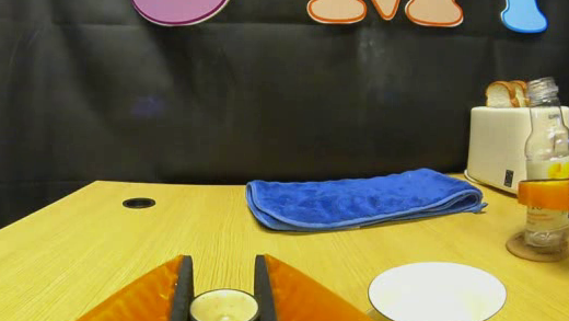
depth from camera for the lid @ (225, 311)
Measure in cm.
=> 11.6 centimeters.
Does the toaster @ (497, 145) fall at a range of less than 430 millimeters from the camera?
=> No.
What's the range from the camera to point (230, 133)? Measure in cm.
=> 65.5 centimeters.
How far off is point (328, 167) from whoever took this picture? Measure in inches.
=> 27.1 inches.
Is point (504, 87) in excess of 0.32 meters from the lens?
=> Yes.
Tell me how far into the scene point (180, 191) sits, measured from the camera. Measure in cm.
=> 63.1 centimeters.
